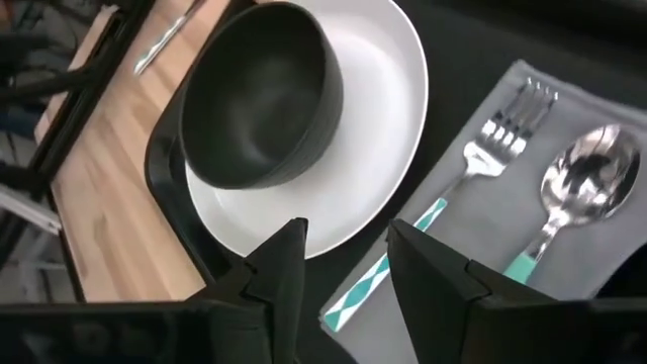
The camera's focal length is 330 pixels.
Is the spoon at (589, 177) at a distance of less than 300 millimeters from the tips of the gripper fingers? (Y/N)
Y.
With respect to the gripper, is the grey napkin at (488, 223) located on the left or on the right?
right
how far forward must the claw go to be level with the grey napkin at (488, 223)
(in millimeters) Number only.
95
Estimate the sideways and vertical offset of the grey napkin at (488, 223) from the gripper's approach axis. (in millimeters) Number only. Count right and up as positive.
[99, -47]
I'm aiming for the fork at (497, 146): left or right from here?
right
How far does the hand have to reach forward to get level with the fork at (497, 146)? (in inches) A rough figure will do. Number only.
5
